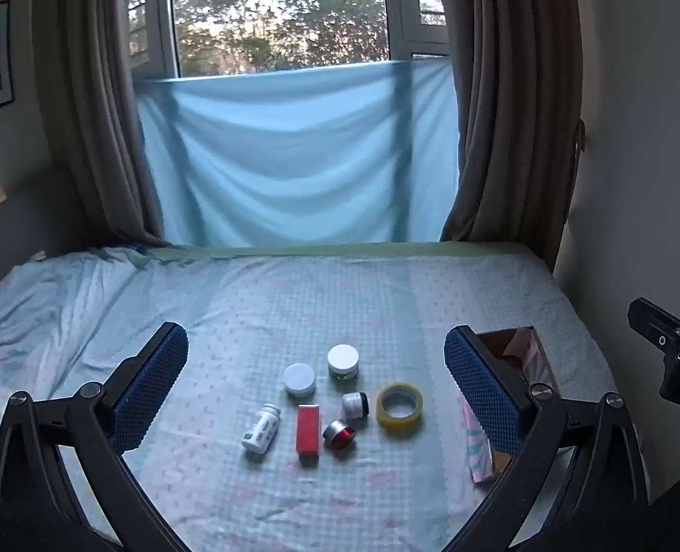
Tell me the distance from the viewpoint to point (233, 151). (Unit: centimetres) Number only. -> 107.6
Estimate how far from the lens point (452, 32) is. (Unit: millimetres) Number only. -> 669
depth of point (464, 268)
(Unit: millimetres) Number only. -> 917
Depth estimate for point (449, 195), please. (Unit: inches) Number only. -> 45.5
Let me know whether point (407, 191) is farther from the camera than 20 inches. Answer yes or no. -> Yes
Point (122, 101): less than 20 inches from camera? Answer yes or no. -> No
